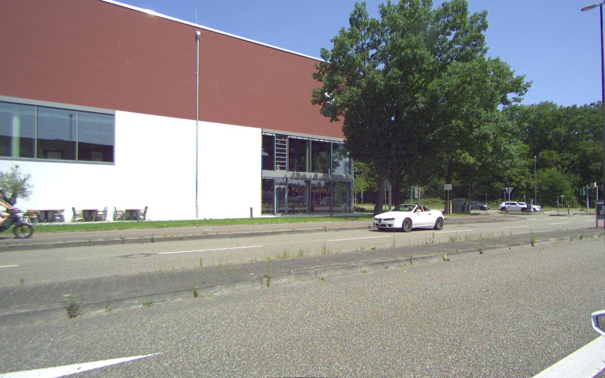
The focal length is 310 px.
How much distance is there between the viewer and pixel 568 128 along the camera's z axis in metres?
74.5

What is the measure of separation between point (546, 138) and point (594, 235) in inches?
3181

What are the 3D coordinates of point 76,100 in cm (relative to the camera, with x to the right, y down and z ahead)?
(-1476, -563, 2004)

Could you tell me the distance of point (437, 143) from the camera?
2292cm

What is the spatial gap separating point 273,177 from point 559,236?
2048 cm

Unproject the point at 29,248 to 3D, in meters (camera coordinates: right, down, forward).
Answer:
(-8.67, 1.73, 9.78)

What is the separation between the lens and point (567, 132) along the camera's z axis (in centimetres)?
7444

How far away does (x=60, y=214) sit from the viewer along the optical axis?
1951 centimetres

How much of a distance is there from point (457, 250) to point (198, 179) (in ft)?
66.9

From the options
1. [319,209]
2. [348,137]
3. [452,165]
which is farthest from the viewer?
[452,165]

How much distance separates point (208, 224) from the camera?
1561cm

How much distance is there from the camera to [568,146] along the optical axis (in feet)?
241

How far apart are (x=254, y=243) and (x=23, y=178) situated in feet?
46.2

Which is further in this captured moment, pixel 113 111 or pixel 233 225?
pixel 113 111

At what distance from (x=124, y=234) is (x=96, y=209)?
10.7 meters

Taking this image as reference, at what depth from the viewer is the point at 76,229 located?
42.7 feet

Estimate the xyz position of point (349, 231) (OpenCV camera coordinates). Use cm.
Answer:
(204, 177, 1412)

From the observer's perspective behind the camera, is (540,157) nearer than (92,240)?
No

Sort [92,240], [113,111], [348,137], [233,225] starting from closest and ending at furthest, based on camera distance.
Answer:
[92,240]
[233,225]
[113,111]
[348,137]

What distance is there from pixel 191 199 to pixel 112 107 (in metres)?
7.96

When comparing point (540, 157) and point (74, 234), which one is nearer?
point (74, 234)

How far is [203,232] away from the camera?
12.9 meters

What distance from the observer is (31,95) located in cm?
1890
